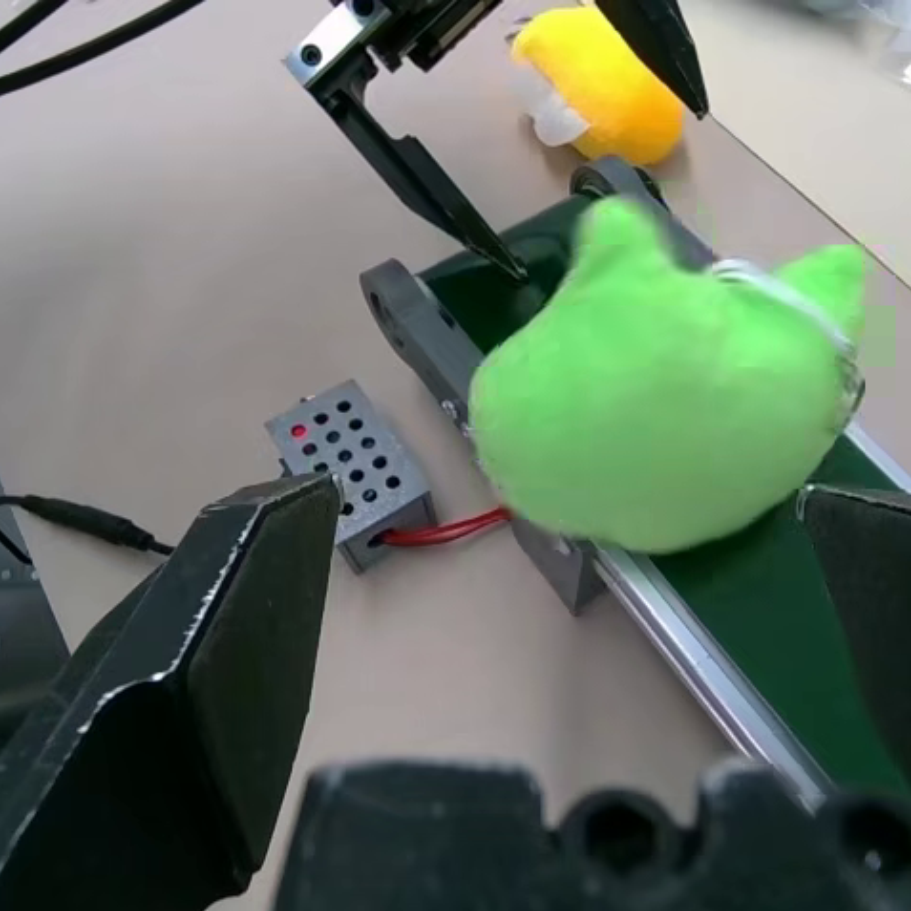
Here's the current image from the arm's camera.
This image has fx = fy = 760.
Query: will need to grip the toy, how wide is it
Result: About 9.3 cm
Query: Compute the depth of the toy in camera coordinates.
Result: About 17.1 cm
